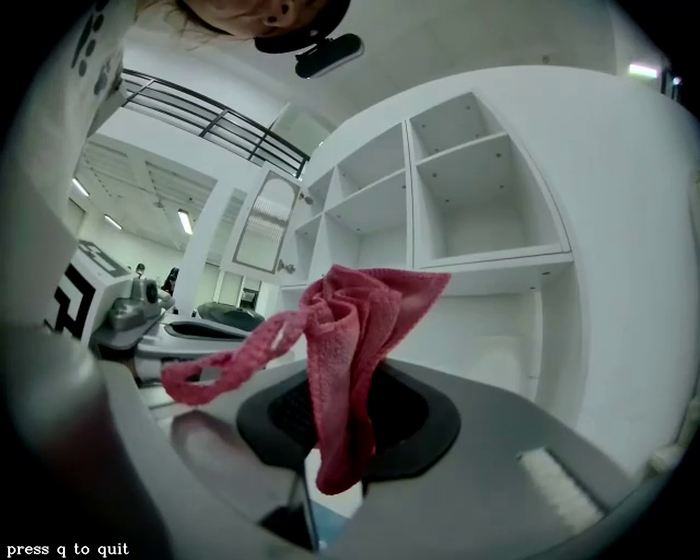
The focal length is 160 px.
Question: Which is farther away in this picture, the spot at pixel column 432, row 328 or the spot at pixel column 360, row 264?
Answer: spot at pixel column 360, row 264

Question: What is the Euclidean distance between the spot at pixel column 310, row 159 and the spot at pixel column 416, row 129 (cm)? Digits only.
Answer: 256.0

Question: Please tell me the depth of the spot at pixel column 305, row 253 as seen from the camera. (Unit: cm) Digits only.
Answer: 89.1

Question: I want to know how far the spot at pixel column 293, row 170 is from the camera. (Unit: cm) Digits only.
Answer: 229.8

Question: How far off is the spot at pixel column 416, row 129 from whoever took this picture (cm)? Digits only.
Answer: 48.9

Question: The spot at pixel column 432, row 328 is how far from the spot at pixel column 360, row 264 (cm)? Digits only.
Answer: 42.5

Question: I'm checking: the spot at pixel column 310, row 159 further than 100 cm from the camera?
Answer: Yes

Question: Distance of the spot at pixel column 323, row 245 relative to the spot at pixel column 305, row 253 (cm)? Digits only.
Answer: 28.0

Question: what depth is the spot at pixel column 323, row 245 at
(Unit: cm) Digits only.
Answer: 65.3

